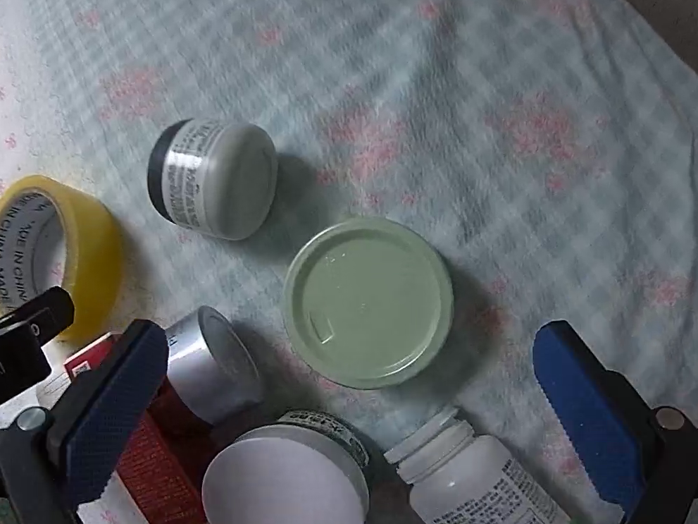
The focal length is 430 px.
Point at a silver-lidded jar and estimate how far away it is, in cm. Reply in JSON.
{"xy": [211, 373], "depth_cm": 16.3}
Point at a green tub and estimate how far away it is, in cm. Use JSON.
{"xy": [370, 309], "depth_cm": 17.0}
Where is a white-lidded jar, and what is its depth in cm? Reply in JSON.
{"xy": [289, 500], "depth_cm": 14.1}
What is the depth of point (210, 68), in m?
0.25
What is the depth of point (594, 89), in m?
0.21
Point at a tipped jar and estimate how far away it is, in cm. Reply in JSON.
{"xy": [215, 179], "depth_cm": 17.7}
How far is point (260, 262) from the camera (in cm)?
21.5
